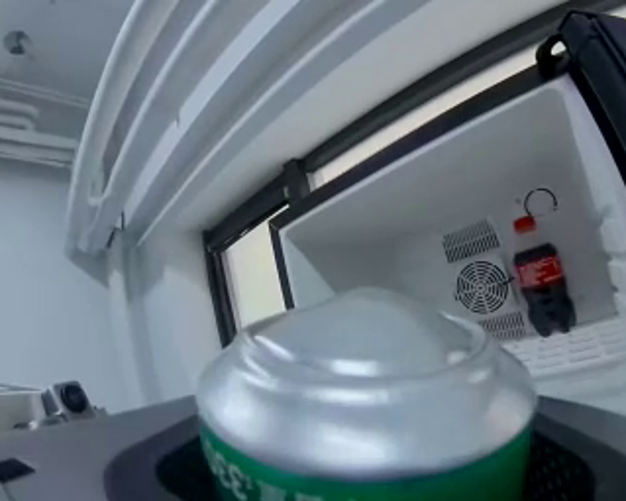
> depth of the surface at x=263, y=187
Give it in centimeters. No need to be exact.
158 cm
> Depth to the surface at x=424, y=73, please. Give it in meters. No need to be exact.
0.94 m
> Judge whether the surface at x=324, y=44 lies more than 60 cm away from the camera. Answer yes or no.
yes
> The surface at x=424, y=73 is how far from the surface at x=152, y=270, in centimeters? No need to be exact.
205 cm
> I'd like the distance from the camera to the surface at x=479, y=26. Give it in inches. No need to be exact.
28 in
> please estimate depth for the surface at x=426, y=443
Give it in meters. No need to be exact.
0.06 m
